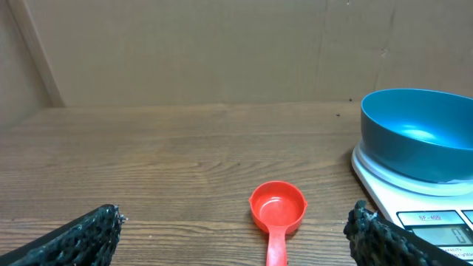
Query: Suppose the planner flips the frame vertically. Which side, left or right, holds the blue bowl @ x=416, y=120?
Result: right
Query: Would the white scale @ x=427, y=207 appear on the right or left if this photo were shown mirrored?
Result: left
